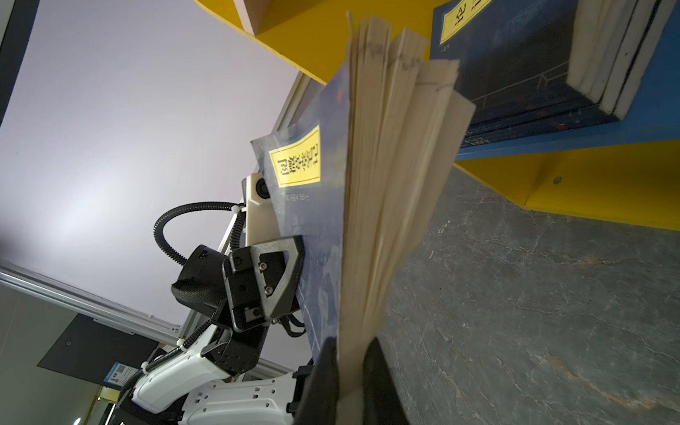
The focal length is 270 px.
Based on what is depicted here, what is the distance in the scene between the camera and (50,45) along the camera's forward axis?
59.2 centimetres

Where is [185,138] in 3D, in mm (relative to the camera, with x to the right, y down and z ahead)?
(-372, -169, 652)

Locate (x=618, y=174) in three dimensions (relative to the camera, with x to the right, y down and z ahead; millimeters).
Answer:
(281, -36, 258)

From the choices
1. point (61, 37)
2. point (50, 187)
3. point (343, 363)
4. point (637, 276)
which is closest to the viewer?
point (343, 363)

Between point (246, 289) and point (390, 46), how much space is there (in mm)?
238

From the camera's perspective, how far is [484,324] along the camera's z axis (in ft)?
1.162

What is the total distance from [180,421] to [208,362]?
15.8 cm

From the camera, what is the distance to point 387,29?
0.071 metres

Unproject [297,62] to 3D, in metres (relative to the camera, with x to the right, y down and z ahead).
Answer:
(-0.046, -0.155, 0.288)

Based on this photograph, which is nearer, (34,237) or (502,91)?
(502,91)

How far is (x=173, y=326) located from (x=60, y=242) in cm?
33.3

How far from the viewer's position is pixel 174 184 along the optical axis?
0.674 meters

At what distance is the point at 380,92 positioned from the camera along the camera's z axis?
7.3 centimetres

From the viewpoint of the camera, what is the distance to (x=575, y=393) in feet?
0.782

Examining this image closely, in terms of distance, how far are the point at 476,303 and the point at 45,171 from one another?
3.116ft

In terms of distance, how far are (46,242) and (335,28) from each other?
0.860 m

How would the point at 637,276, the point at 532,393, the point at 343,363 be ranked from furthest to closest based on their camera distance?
the point at 532,393, the point at 637,276, the point at 343,363

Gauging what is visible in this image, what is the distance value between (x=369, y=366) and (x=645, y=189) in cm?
32.1

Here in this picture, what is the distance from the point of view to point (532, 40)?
154mm

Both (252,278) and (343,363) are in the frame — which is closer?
(343,363)

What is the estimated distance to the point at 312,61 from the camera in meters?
0.291

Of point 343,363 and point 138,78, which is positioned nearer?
point 343,363

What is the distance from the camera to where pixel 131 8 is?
0.585m
